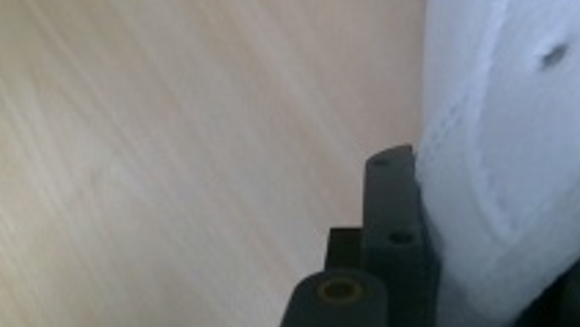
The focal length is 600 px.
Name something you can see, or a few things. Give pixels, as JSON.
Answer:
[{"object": "white sneaker", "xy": [575, 37]}]

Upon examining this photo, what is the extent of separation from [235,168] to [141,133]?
3.5 cm

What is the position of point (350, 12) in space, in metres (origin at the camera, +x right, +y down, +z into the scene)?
(0.019, -0.047, 0.186)

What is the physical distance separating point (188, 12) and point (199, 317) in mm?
100

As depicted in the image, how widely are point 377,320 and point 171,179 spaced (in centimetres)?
14.6

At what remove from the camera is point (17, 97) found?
0.730 feet

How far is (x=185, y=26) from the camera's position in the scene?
0.203m

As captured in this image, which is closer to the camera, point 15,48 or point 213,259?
point 213,259

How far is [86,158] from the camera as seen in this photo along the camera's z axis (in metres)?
0.214

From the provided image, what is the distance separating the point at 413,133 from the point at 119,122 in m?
0.098

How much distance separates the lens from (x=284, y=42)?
192 millimetres

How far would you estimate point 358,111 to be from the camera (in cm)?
18.5

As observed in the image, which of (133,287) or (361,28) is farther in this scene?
(133,287)

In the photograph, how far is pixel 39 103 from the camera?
0.220 m

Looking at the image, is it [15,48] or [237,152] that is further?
[15,48]

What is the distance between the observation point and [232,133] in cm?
19.8

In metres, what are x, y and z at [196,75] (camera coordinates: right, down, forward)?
(-0.029, -0.029, 0.201)

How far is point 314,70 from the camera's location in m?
0.189
